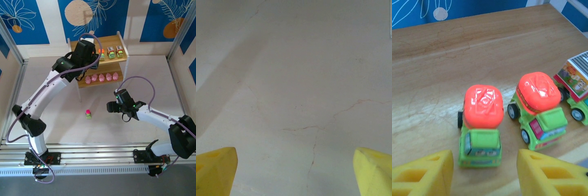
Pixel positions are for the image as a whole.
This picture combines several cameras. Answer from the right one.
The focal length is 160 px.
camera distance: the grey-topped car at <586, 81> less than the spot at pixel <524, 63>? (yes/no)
yes

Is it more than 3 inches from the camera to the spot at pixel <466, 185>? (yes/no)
yes

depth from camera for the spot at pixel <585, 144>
Depth: 133 millimeters.

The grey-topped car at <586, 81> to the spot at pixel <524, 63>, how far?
65 millimeters

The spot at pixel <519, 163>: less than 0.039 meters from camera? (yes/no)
no

